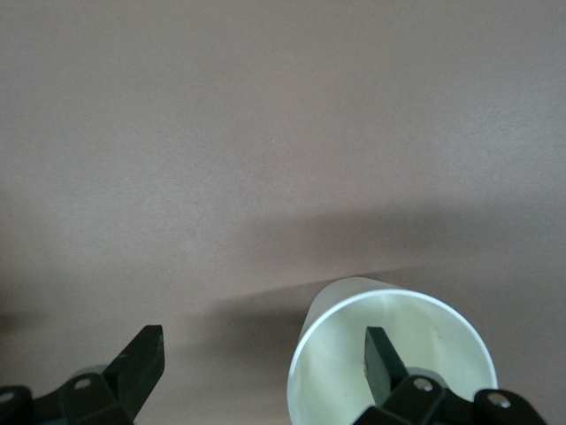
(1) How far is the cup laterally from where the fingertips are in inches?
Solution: 3.5 to the right
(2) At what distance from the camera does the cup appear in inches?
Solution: 7.1
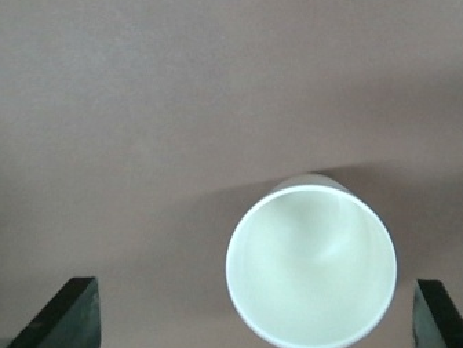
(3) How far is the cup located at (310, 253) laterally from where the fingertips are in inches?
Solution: 0.9 to the right
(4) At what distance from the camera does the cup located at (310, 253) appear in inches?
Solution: 12.6
